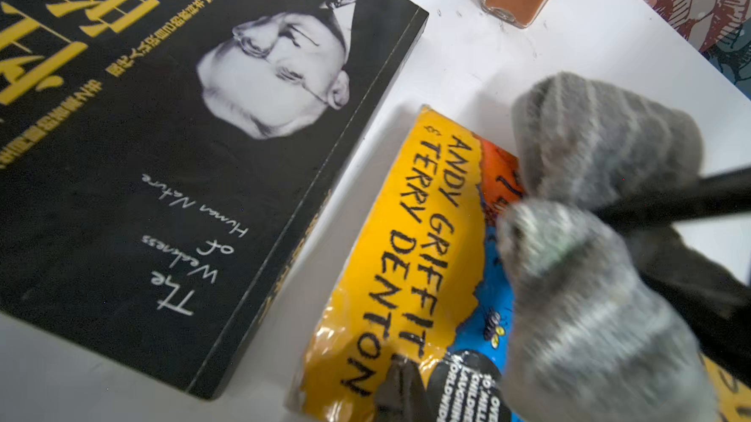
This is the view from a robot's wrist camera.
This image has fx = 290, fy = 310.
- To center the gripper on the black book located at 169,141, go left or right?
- Left.
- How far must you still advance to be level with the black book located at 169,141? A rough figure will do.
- About 4 cm.
